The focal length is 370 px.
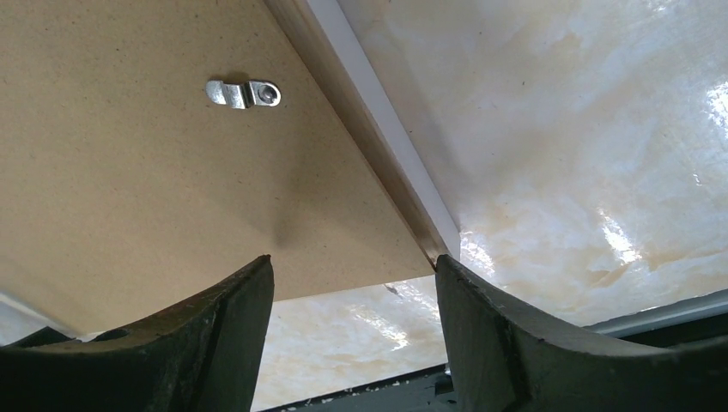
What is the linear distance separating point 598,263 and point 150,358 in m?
0.180

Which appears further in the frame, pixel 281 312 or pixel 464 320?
pixel 281 312

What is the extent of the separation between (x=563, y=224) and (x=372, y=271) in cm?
8.4

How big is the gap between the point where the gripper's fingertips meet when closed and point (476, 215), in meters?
0.057

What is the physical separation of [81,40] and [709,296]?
0.265 metres

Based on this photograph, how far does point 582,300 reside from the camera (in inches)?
7.44

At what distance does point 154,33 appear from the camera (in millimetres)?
98

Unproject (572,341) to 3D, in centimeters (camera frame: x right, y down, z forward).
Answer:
(3.7, 2.4, 6.6)

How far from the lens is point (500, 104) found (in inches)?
4.95

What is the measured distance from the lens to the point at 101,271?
0.666 feet

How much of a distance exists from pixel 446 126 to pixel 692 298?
0.491 feet

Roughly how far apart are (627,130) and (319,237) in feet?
0.376

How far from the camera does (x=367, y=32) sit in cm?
11.7

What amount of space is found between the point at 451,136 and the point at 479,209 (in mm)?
39

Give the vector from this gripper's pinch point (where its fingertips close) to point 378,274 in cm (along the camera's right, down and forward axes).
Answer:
(1.0, 0.7, 0.7)

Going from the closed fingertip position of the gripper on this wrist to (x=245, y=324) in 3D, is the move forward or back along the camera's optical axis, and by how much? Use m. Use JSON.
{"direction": "back", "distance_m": 0.040}

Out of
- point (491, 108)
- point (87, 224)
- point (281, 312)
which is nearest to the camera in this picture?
point (491, 108)

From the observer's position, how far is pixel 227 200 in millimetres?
139

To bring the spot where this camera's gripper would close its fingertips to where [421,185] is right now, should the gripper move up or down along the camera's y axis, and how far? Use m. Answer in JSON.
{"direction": "up", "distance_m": 0.029}

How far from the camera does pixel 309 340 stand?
0.276m

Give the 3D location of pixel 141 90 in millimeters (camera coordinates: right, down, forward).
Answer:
(-68, -36, 112)

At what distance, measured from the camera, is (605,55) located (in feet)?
0.359

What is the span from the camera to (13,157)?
0.148 metres

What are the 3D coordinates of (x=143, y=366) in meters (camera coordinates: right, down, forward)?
(-0.035, 0.025, 0.058)

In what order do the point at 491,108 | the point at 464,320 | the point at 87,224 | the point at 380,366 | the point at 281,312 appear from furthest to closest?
the point at 380,366, the point at 281,312, the point at 87,224, the point at 491,108, the point at 464,320

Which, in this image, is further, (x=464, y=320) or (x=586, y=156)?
(x=586, y=156)

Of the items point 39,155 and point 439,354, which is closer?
point 39,155
